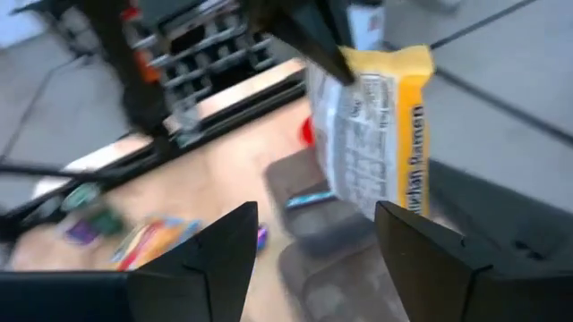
Quick one: fingertip distance to the packet @ <369, 114> in cm?
=> Distance is 10.0 centimetres.
